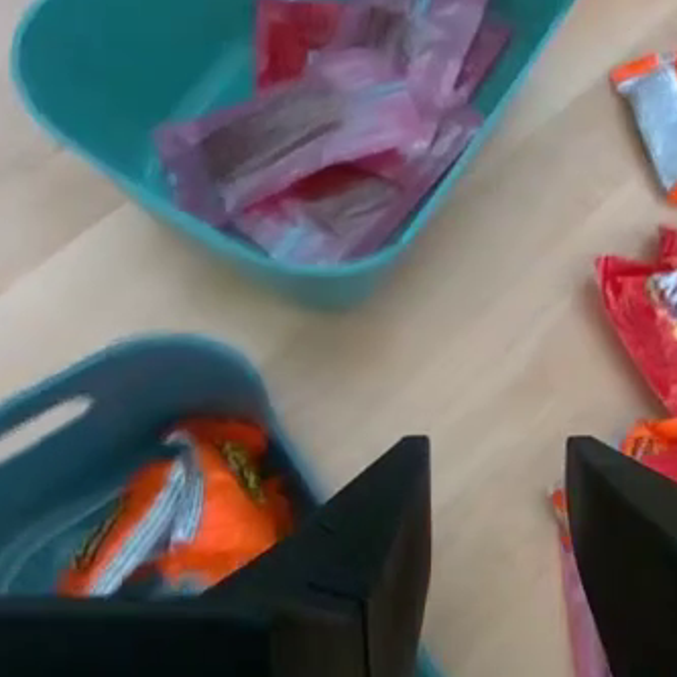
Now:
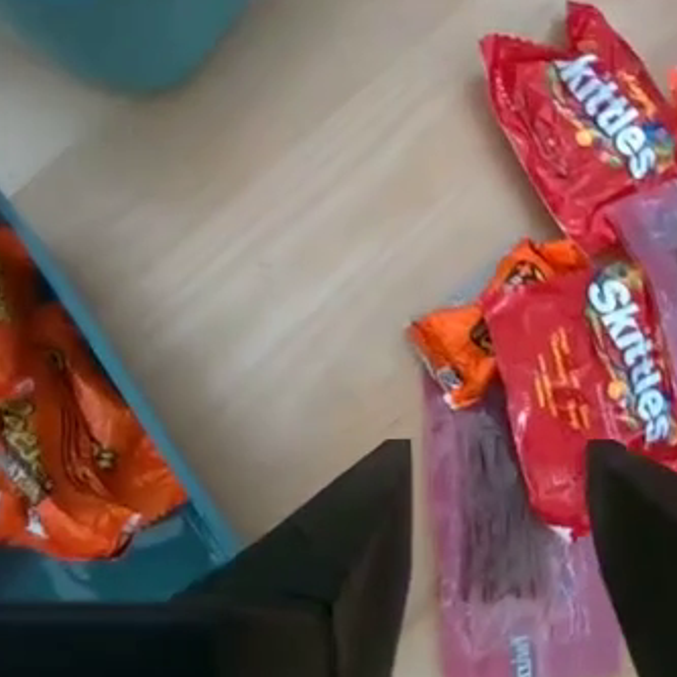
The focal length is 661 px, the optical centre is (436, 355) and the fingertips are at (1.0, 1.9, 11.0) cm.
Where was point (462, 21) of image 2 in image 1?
[573, 242]
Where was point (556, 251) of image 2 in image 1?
[666, 427]
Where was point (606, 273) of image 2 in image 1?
out of view
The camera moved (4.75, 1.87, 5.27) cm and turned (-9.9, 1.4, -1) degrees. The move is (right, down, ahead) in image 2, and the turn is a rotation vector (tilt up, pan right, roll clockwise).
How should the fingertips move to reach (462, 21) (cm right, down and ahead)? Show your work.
Match in image 1: (573, 242)
Lens distortion: small
Corrected for the turn = (573, 242) rotated by (9.9, -1.4, 1) degrees = (565, 123)
Shift in x = 565 - 462 = 103 px
Pixels from centre = 565 - 436 = 129 px
Depth = (focal length * move right - pixels from centre * move ahead) / shift = (661 * 4.75 - 129 * 5.27) / 103 = (3139.75 - 679.83) / 103 = 2459.92 / 103 = 23.9 cm
Right of the camera = (x - centre x) * depth / focal length = (462 - 436) * 23.9 / 661 = 0.9 cm
Down from the camera = (y - centre y) * depth / focal length = (21 - 355) * 23.9 / 661 = -12.1 cm
From the fingertips = (right, down, depth) - fingertips = (0.9, -12.1, 23.9) - (1.0, 1.9, 11.0) = (-0.1, -14.0, 12.9) cm
Is that point where the fingertips would close? no
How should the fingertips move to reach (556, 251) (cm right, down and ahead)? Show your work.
Match in image 1: (666, 427)
Lens distortion: small
Corrected for the turn = (666, 427) rotated by (9.9, -1.4, 1) degrees = (647, 316)
Shift in x = 647 - 556 = 91 px
Pixels from centre = 647 - 436 = 211 px
Depth = (focal length * move right - pixels from centre * move ahead) / shift = (661 * 4.75 - 211 * 5.27) / 91 = (3139.75 - 1111.97) / 91 = 2027.78 / 91 = 22.3 cm
Right of the camera = (x - centre x) * depth / focal length = (556 - 436) * 22.3 / 661 = 4.0 cm
Down from the camera = (y - centre y) * depth / focal length = (251 - 355) * 22.3 / 661 = -3.5 cm
From the fingertips = (right, down, depth) - fingertips = (4.0, -3.5, 22.3) - (1.0, 1.9, 11.0) = (3.0, -5.4, 11.3) cm
Is that point where the fingertips would close? no
